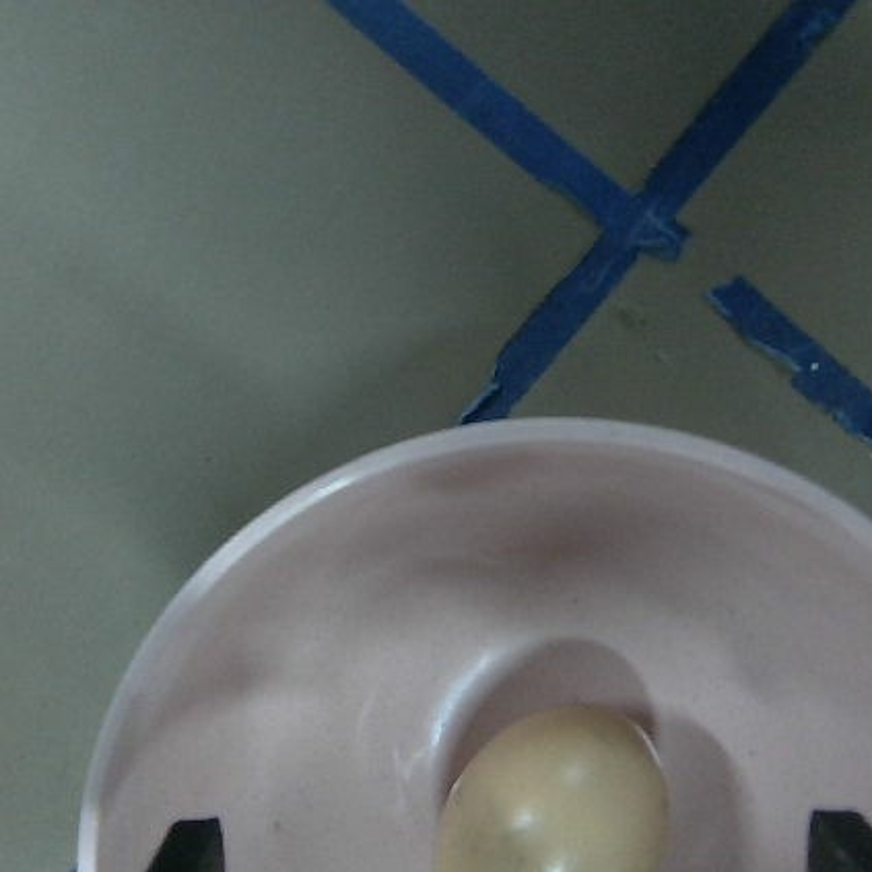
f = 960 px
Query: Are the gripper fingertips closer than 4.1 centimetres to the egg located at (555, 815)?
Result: yes
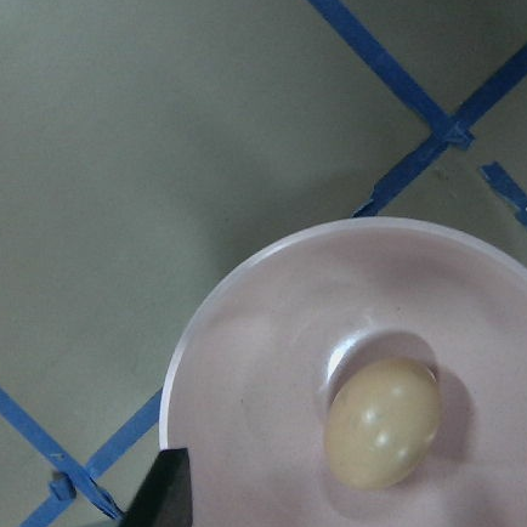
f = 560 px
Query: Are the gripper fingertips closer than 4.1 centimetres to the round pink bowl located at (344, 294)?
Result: no
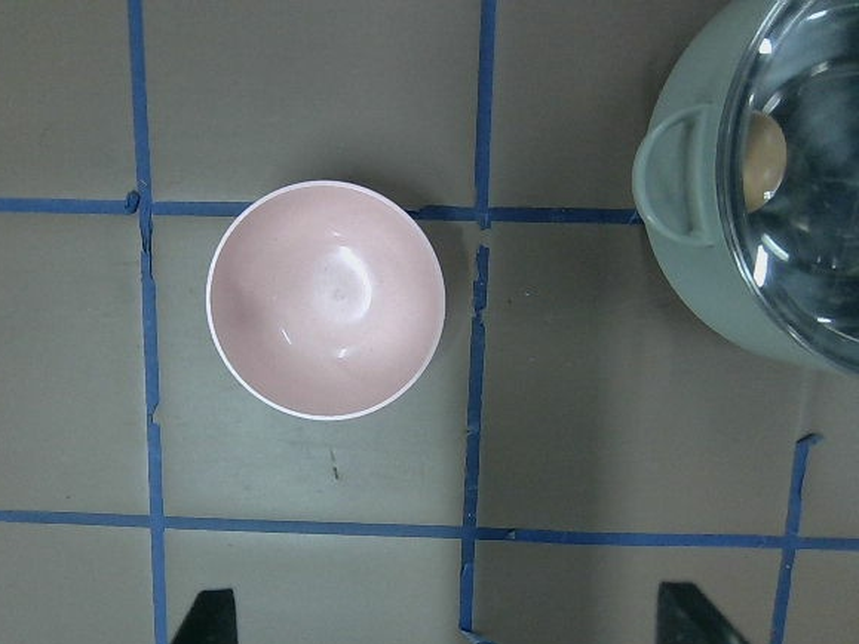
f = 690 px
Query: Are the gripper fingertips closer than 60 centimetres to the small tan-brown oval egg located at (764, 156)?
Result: yes
